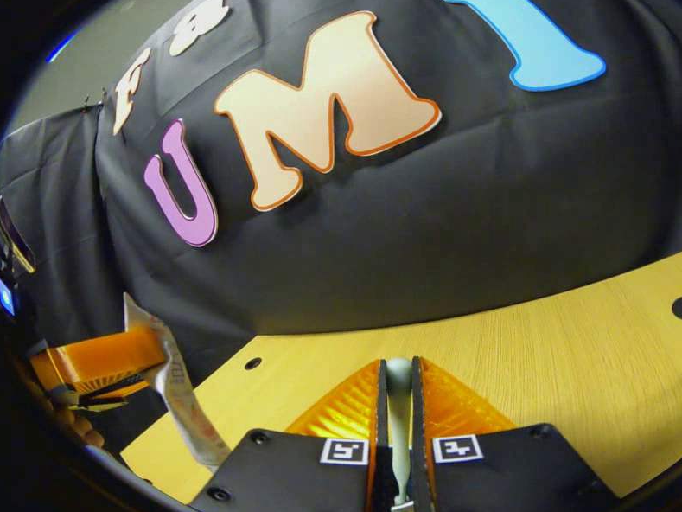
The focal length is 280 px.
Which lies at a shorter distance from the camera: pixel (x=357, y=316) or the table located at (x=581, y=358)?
The nearer one is the table located at (x=581, y=358).

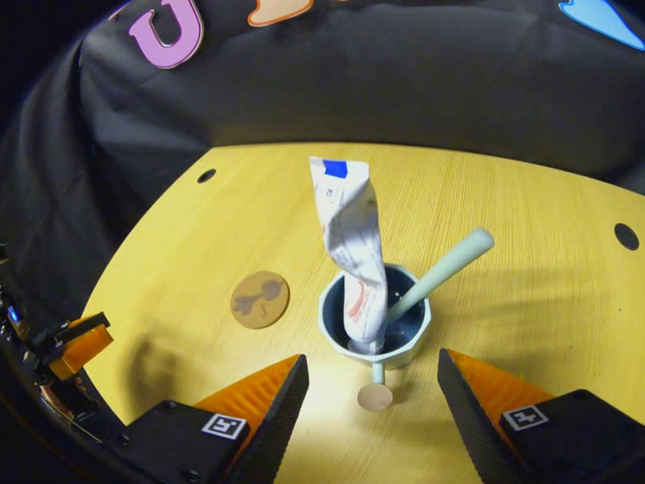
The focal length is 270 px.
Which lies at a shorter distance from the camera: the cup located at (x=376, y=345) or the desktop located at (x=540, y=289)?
The nearer one is the cup.

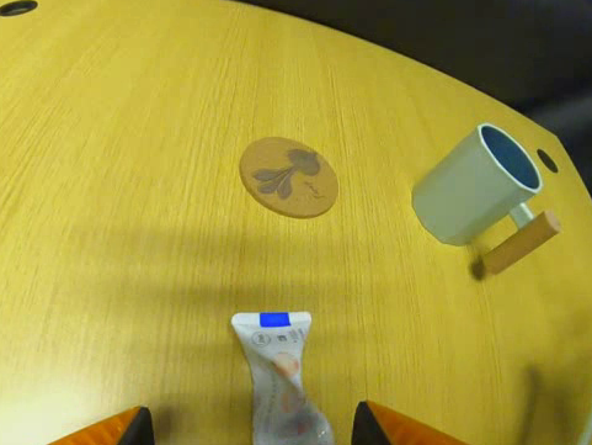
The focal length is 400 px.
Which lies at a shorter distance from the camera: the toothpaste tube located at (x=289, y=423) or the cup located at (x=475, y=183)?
The nearer one is the toothpaste tube.

